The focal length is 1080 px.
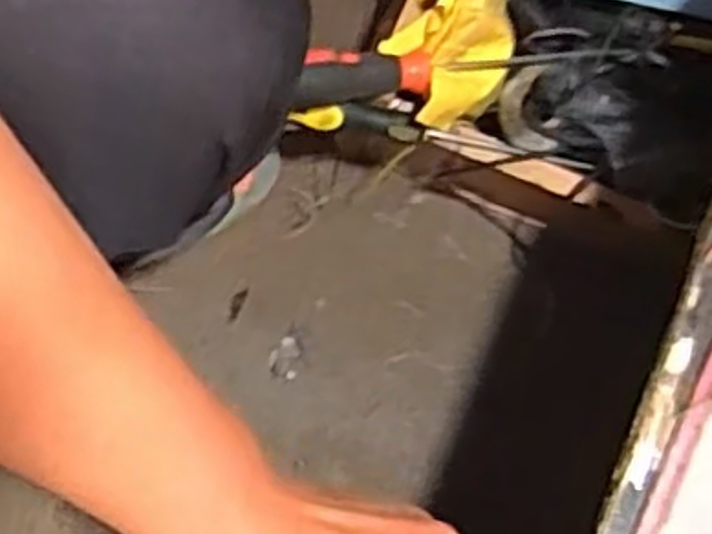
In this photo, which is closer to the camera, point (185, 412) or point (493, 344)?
point (185, 412)

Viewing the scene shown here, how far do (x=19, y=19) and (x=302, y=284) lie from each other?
441 mm

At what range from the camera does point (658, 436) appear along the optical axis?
1.458 ft

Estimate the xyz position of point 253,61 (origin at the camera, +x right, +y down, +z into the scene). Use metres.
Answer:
(-0.032, -0.065, 0.338)

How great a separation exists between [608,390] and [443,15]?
266 millimetres

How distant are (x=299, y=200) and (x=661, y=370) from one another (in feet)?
1.154

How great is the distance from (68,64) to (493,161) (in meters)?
0.386

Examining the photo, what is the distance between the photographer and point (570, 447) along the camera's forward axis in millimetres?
702

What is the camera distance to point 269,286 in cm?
73.6

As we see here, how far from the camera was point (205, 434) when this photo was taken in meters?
0.345

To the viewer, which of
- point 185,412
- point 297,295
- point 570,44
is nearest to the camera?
point 185,412

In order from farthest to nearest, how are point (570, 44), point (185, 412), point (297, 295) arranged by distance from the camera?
point (297, 295)
point (570, 44)
point (185, 412)

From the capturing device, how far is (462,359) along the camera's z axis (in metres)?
0.742

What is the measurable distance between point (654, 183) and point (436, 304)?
6.92 inches

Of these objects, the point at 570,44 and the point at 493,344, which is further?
the point at 493,344

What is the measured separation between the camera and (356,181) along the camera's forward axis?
757mm

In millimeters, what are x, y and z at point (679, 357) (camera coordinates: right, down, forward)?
(135, 38, 451)

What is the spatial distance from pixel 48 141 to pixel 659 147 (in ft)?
1.414

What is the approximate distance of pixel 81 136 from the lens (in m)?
0.327

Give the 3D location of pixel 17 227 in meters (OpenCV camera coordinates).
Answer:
(-0.094, -0.011, 0.300)

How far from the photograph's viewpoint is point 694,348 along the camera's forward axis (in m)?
0.453

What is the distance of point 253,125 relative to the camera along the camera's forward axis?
0.346 metres
